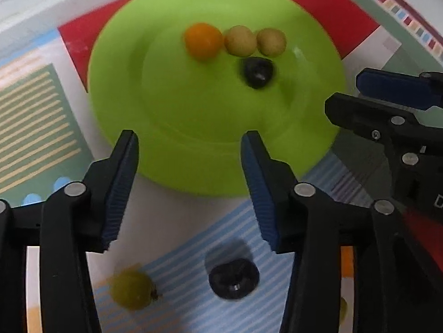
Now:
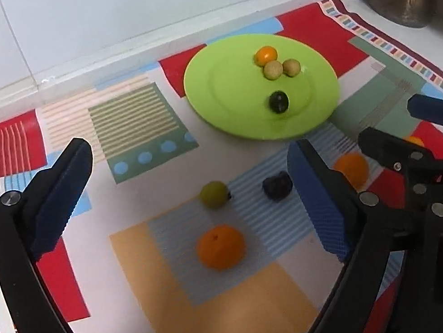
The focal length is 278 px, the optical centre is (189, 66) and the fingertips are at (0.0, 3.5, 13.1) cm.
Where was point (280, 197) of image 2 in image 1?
[238, 295]
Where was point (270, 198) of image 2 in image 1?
[222, 298]
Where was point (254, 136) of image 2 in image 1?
[200, 193]
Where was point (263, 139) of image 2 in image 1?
[215, 198]
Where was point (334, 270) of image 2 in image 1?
out of view
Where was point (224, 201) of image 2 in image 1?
[147, 301]
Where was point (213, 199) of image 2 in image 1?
[130, 297]
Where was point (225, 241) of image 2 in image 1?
out of view
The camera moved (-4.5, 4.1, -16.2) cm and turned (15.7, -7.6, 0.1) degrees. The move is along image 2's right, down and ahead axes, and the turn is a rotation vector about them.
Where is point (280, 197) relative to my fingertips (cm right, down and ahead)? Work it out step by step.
Match in image 1: (238, 295)
Lens distortion: too large to triangulate
Estimated depth ≈ 23.9 cm
Right of the camera ≈ 8.8 cm
Down from the camera ≈ 12.6 cm
From the fingertips = (right, down, depth) − fingertips = (8.8, 12.6, 23.9) − (0.0, 3.5, 13.1) = (8.8, 9.1, 10.8) cm
Between the fingers? no
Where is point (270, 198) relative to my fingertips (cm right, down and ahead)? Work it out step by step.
Match in image 1: (222, 298)
Lens distortion: too large to triangulate
Estimated depth ≈ 24.2 cm
Right of the camera ≈ 7.9 cm
Down from the camera ≈ 12.8 cm
From the fingertips = (right, down, depth) − fingertips = (7.9, 12.8, 24.2) − (0.0, 3.5, 13.1) = (7.9, 9.3, 11.1) cm
Between the fingers? no
